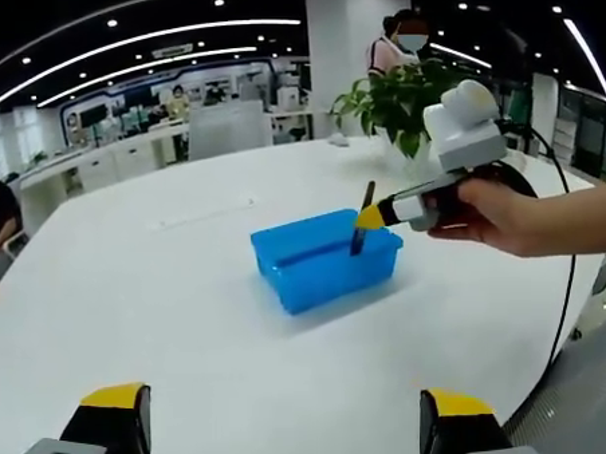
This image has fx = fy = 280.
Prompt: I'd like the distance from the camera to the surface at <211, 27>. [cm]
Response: 366.5 cm.

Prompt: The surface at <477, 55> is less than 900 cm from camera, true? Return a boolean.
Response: True

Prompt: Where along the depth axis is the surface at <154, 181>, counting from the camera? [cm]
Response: 86.8 cm.

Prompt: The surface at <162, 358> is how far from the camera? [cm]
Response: 25.9 cm.

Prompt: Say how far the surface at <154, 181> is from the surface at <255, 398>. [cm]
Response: 85.7 cm.

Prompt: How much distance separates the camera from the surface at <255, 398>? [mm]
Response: 222 mm.

